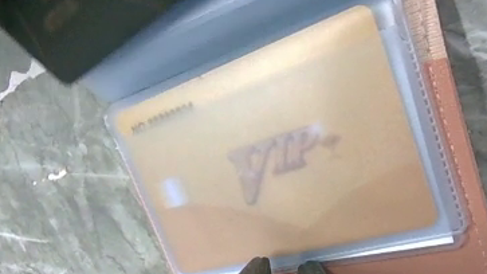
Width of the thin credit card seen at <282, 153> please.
About 0.054 m.
